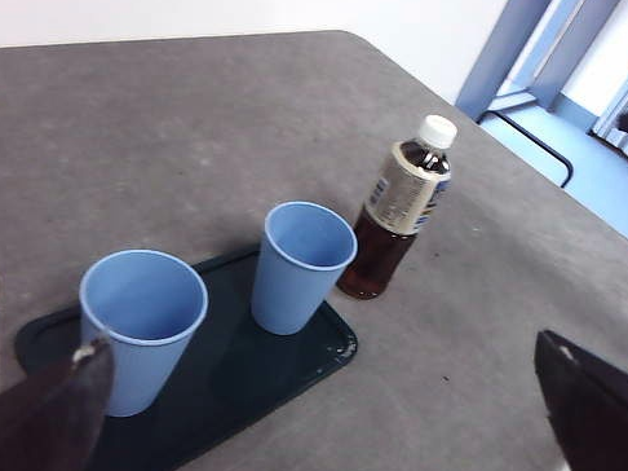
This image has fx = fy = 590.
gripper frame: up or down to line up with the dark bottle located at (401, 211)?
Down.
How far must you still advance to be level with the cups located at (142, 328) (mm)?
Approx. 292 mm.
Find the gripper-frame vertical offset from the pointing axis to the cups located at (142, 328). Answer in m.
Down 0.175 m.
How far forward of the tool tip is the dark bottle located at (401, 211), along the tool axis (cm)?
Approx. 41.3 cm.
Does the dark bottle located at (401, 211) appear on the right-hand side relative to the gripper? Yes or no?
Yes.
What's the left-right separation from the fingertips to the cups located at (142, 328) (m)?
Left 0.144 m.
